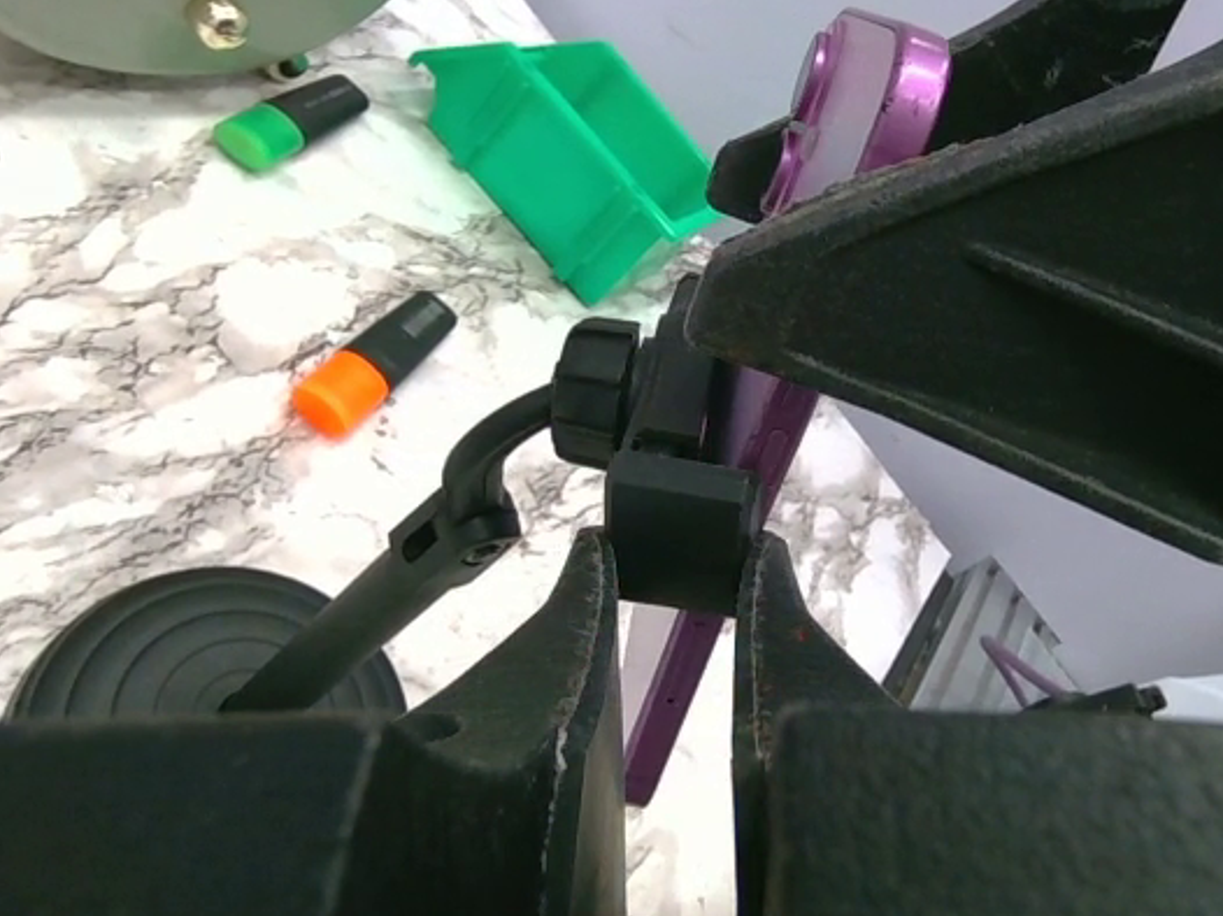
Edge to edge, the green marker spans 3.0 centimeters.
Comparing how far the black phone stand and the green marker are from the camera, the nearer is the black phone stand.
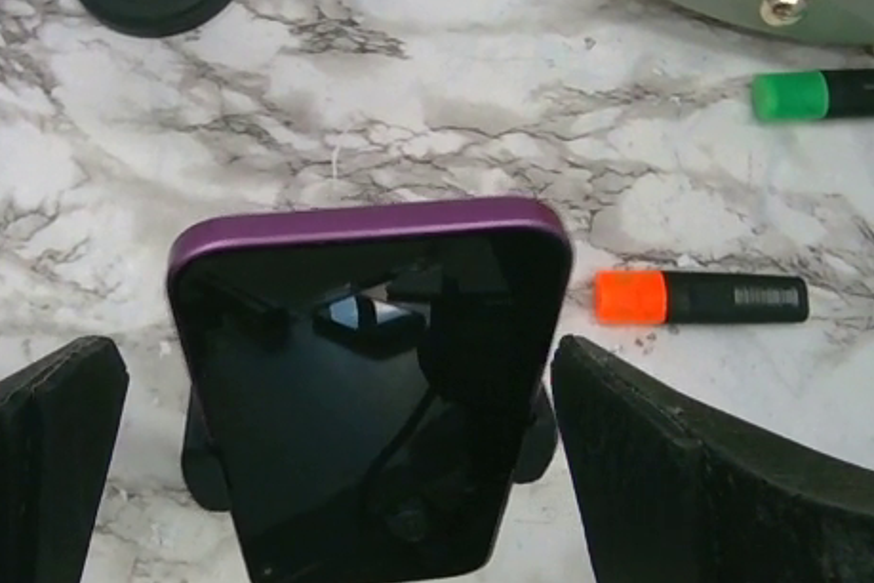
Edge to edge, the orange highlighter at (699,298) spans 2.5 centimeters.
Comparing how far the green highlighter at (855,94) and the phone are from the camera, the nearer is the phone.
